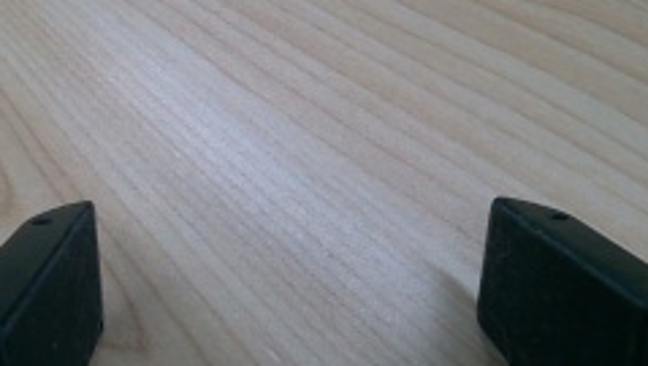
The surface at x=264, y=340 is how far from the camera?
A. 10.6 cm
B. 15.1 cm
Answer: A
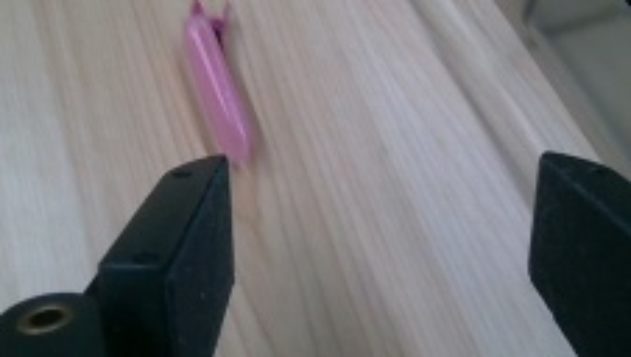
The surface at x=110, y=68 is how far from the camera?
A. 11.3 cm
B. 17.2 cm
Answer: B
